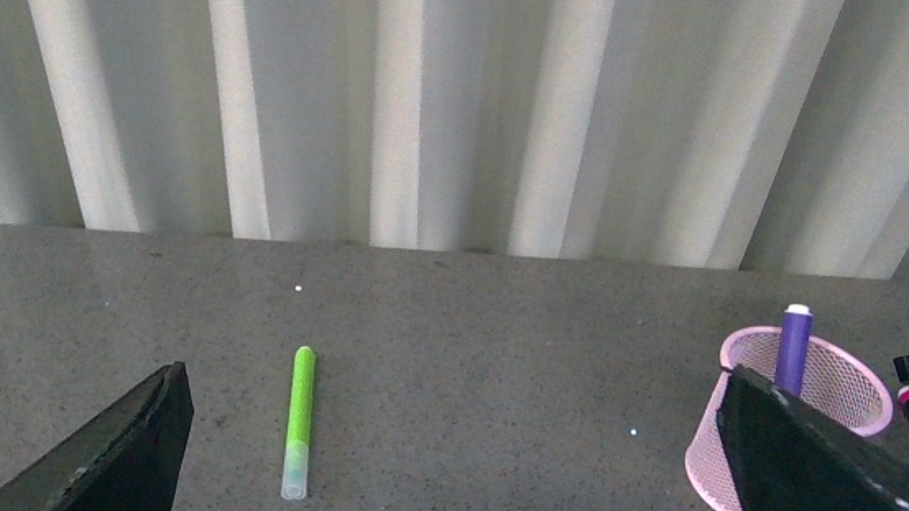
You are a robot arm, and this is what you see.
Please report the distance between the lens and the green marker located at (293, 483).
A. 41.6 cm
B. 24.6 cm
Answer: A
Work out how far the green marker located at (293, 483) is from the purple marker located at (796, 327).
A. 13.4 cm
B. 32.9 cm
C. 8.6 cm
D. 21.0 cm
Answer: B
